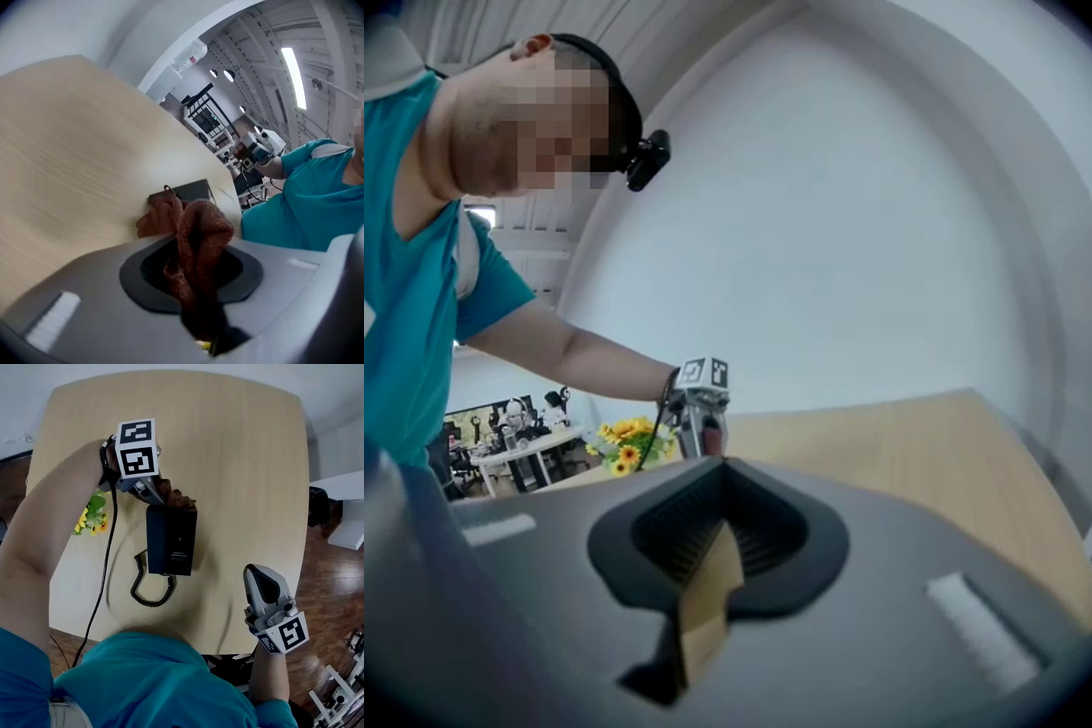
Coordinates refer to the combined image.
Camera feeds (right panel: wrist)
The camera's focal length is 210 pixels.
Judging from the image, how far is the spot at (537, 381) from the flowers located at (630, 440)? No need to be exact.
roughly 5300 mm

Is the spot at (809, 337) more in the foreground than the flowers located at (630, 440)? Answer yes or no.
no

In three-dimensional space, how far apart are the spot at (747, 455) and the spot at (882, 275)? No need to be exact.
roughly 611 mm

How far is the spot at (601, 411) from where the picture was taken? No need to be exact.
roughly 2404 mm

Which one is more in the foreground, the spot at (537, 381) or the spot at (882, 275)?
the spot at (882, 275)

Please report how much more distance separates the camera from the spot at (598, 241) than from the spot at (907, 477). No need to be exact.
roughly 1380 mm

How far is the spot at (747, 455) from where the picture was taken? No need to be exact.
roughly 521 mm

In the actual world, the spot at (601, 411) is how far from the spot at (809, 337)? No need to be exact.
roughly 2618 mm

